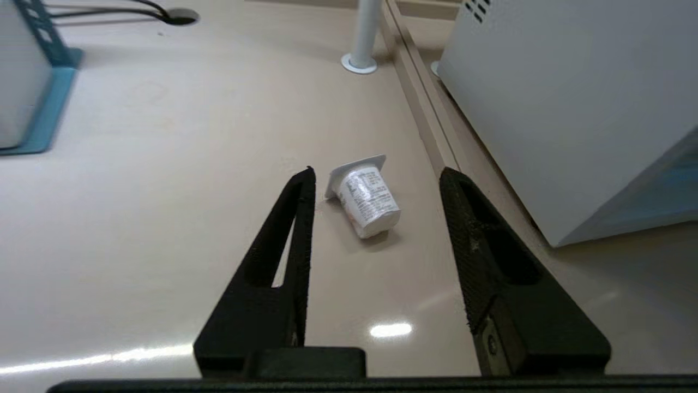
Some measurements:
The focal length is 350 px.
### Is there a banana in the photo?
No, there is no banana in view.

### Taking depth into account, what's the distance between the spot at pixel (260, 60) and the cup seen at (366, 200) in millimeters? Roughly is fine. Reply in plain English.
About 324 mm.

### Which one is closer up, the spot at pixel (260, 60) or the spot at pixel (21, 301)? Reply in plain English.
Looks like the spot at pixel (21, 301).

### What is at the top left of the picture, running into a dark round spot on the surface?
They are black cables.

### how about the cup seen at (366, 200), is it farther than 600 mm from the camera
no

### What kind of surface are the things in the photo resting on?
They are resting on a smooth, shiny, pale surface that looks like a tabletop.

